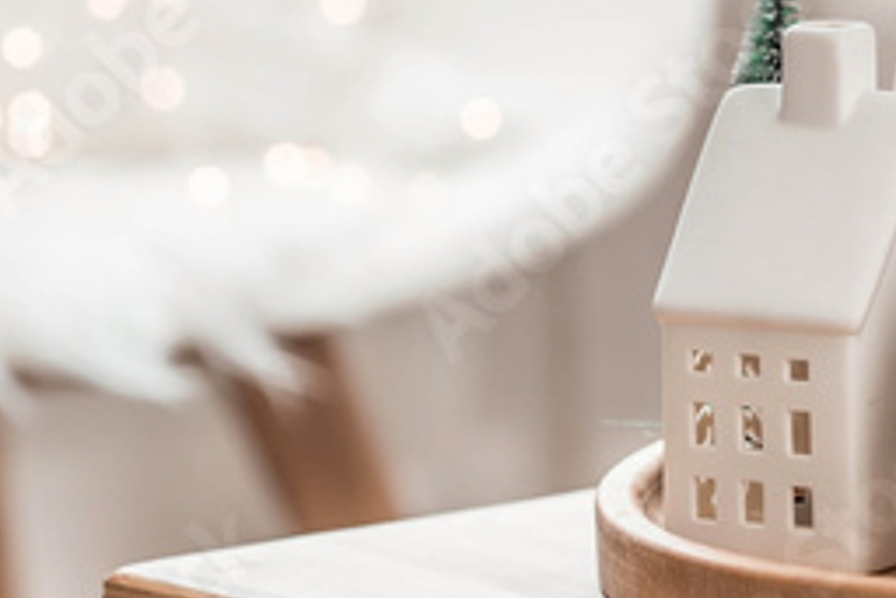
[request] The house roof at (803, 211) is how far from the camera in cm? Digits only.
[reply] 106.2
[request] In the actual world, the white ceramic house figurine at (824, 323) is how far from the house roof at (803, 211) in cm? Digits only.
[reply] 3.7
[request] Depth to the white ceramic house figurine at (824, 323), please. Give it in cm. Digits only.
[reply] 104.2
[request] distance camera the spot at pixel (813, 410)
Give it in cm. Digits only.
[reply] 105.1
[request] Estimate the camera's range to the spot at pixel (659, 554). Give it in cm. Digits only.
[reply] 107.1
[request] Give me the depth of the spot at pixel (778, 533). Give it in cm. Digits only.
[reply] 106.2
